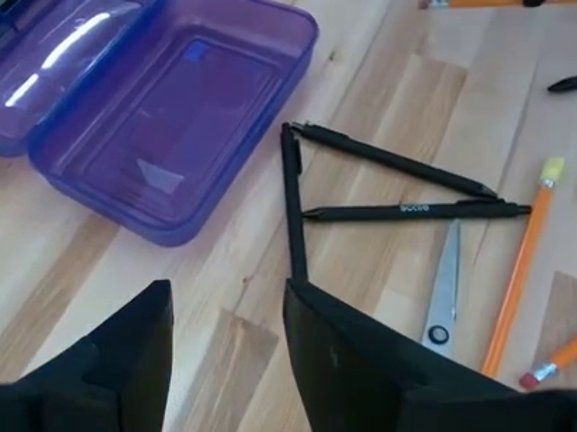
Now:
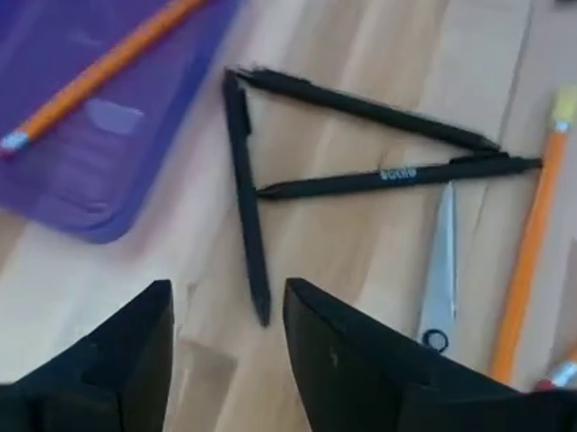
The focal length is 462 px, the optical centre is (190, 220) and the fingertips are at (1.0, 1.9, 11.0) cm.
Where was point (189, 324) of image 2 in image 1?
[243, 308]
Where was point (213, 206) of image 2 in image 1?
[268, 222]
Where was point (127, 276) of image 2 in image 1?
[196, 270]
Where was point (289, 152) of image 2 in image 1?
[329, 187]
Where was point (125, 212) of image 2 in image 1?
[195, 223]
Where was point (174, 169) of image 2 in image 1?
[238, 194]
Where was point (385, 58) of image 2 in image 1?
[409, 124]
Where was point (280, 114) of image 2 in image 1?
[324, 159]
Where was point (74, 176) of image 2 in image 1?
[157, 195]
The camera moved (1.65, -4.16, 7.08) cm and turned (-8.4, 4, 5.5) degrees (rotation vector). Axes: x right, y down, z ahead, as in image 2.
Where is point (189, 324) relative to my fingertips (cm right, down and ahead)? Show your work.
In image 1: (243, 308)
Lens distortion: small
Without the rotation = (243, 308) rotated by (8.4, -4, -5.5) degrees = (215, 235)
Disparity in y = 235 - 324 = -89 px
Pixels from centre = 235 - 220 = 15 px
Depth = (focal length × move down - pixels from centre × move ahead) / disparity = (462 × (-4.16) - 15 × 7.08) / (-89) = (-1921.92 - 106.2) / (-89) = -2028.12 / (-89) = 22.8 cm
Right of the camera = (x - centre x) × depth / focal length = (189 - 190) × 22.8 / 462 = 0.0 cm
Down from the camera = (y - centre y) × depth / focal length = (324 - 220) × 22.8 / 462 = 5.1 cm
Offset = (right, down, depth) - fingertips = (0.0, 5.1, 22.8) - (1.0, 1.9, 11.0) = (-1.0, 3.2, 11.8) cm
Is that point where the fingertips would close? no
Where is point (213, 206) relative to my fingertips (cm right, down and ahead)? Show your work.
In image 1: (268, 222)
Lens distortion: small
Without the rotation = (268, 222) rotated by (8.4, -4, -5.5) degrees = (232, 148)
Disparity in y = 148 - 206 = -58 px
Pixels from centre = 148 - 220 = -72 px
Depth = (focal length × move down - pixels from centre × move ahead) / disparity = (462 × (-4.16) - (-72) × 7.08) / (-58) = (-1921.92 - (-509.76)) / (-58) = -1412.16 / (-58) = 24.3 cm
Right of the camera = (x - centre x) × depth / focal length = (213 - 190) × 24.3 / 462 = 1.2 cm
Down from the camera = (y - centre y) × depth / focal length = (206 - 220) × 24.3 / 462 = -0.7 cm
Offset = (right, down, depth) - fingertips = (1.2, -0.7, 24.3) - (1.0, 1.9, 11.0) = (0.2, -2.6, 13.3) cm
Is that point where the fingertips would close? no
